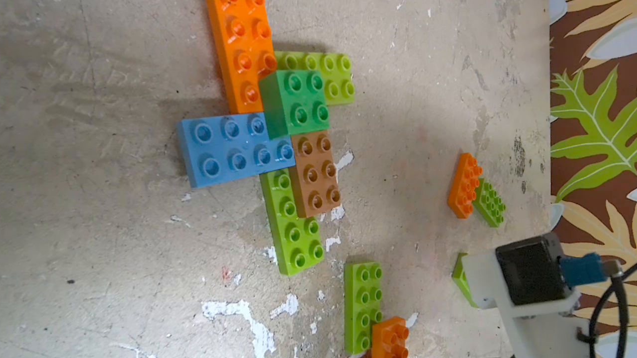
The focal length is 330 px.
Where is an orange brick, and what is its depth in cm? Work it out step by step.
Position in the image: (234, 2)
Opposite edges: (217, 50), (271, 39)
Apparent size = √((271 − 217)² + (50 − 39)²) = 55 px
Actual size ≈ 3.1 cm
Distance from the camera = focal length × actual size ÷ apparent size = 330 × 3.1 ÷ 55 = 18.6 cm
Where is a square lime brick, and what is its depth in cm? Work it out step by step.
Position in the image: (363, 275)
Opposite edges: (363, 263), (363, 351)
Apparent size = 351 − 263 = 88 px
Actual size ≈ 6.6 cm
Distance from the camera = focal length × actual size ÷ apparent size = 330 × 6.6 ÷ 88 = 24.8 cm
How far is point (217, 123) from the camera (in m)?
0.17
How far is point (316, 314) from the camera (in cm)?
24.1
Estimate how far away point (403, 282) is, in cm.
31.0
